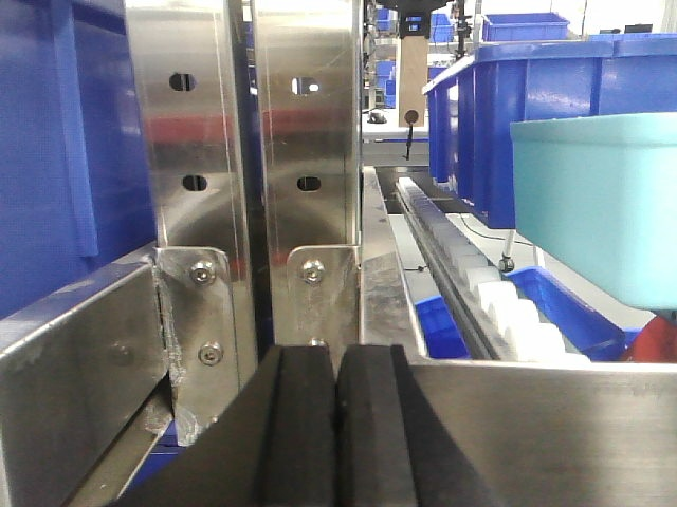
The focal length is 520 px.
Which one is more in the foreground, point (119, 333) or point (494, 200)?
Point (119, 333).

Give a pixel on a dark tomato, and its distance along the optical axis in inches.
I don't see any dark tomato in this image.

